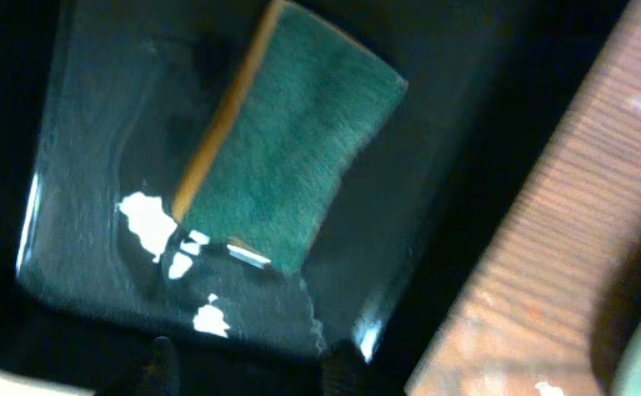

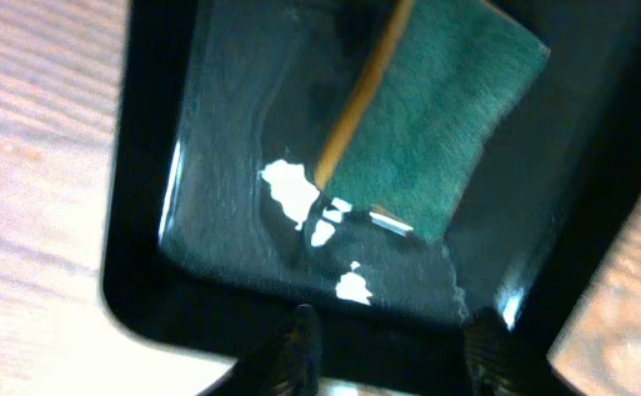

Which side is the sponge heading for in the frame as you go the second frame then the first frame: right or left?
Left
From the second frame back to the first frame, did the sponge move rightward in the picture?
No
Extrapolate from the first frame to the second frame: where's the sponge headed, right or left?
Right
